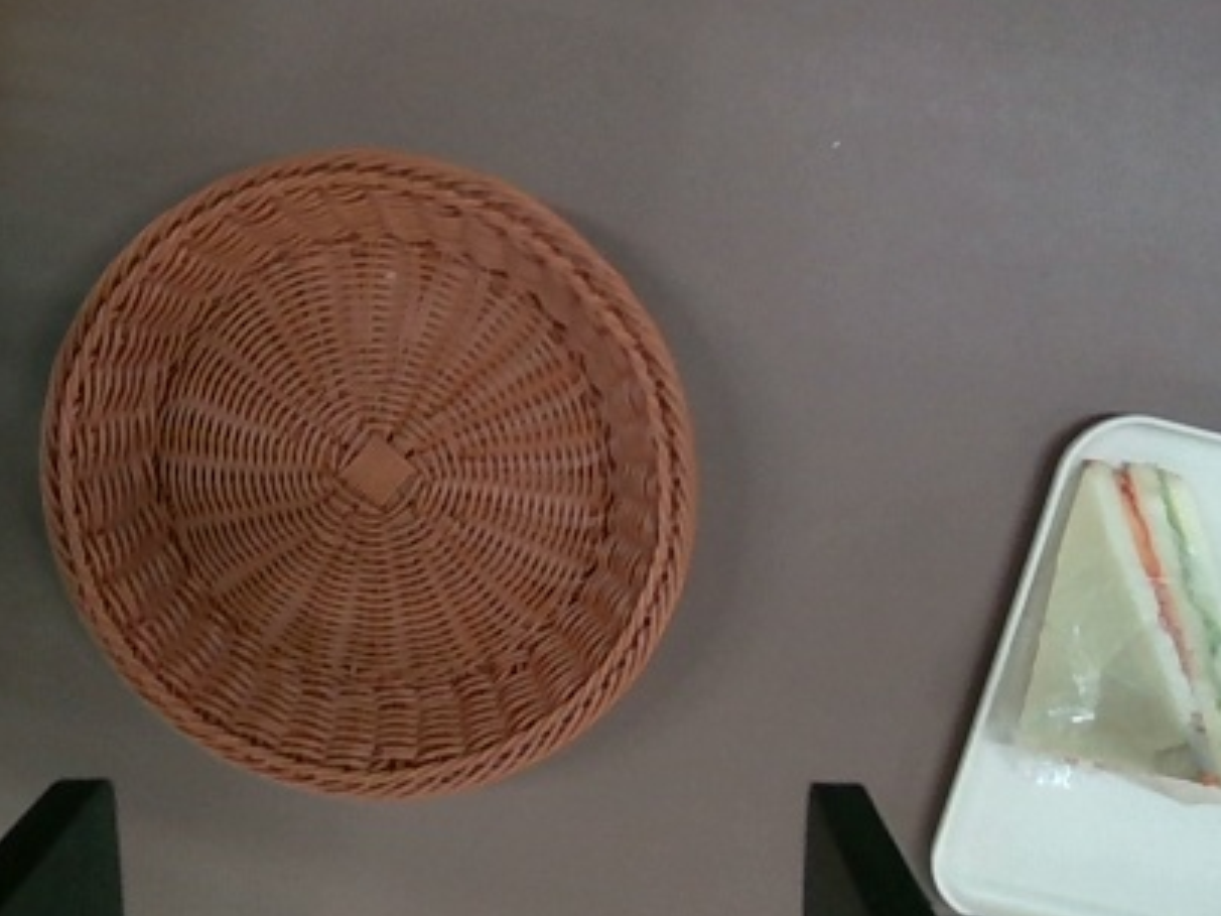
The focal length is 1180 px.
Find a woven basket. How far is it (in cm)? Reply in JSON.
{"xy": [373, 476], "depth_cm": 55.5}
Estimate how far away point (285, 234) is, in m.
0.522
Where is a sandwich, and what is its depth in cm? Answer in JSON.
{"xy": [1131, 681], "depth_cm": 56.0}
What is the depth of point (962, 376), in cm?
54.3
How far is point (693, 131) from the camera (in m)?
0.529
